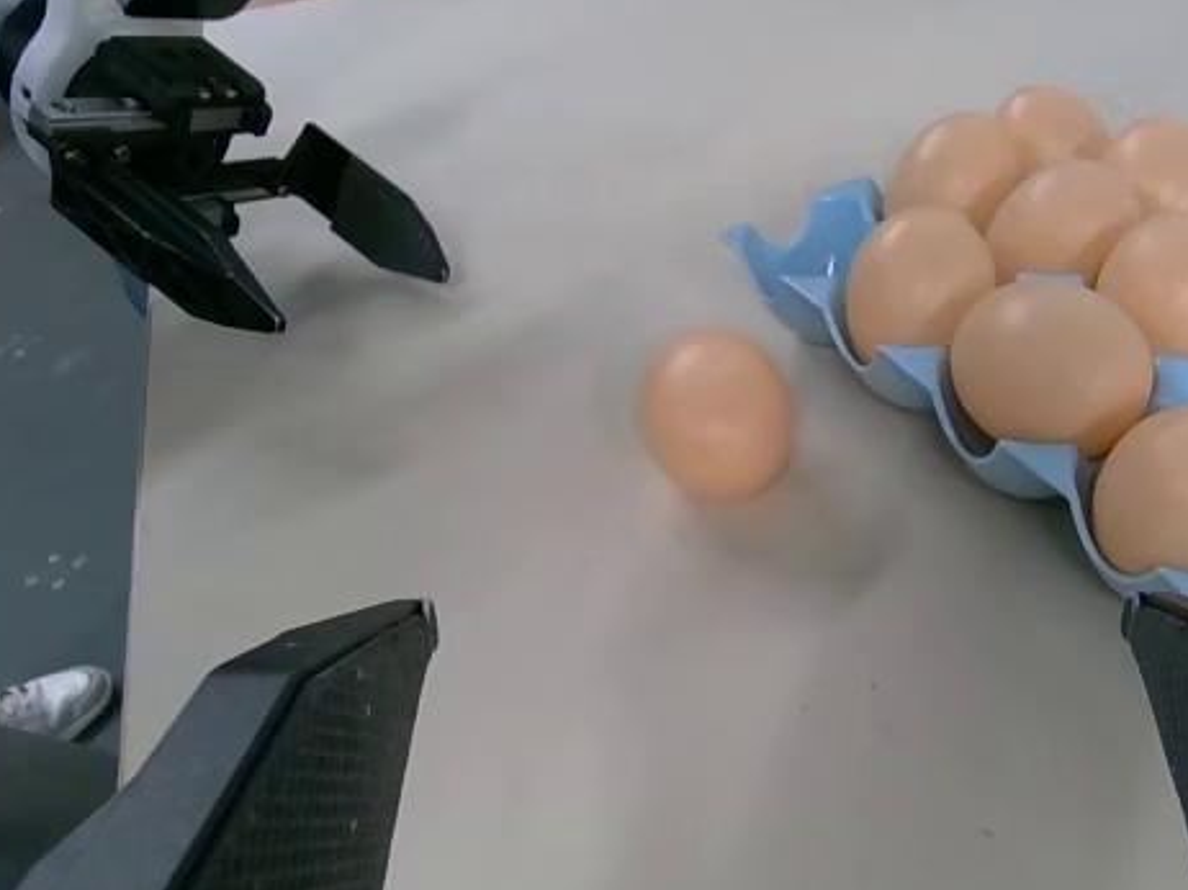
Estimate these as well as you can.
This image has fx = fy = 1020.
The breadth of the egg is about 0.039 m.
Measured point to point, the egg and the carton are 0.093 m apart.
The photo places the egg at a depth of 0.254 m.
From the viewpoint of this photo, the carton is 0.320 m away.
